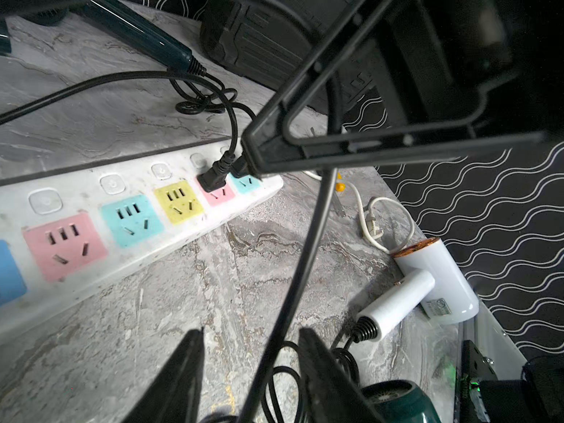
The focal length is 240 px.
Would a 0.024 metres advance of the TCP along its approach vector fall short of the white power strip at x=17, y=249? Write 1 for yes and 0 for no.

1

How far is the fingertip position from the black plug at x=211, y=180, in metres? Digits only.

0.156

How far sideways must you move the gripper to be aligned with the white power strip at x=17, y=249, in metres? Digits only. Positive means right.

-0.134

